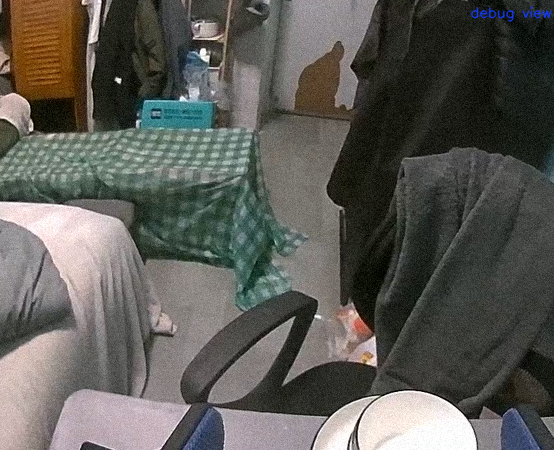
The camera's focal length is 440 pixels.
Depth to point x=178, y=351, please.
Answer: around 1261 mm
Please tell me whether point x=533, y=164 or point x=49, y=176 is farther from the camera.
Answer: point x=49, y=176
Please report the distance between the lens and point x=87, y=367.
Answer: around 866 mm
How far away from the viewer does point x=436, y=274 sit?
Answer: around 590 mm
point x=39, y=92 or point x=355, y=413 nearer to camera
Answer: point x=355, y=413
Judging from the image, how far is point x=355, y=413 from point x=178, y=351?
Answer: around 959 mm
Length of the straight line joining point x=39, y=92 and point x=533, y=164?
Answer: around 2075 mm
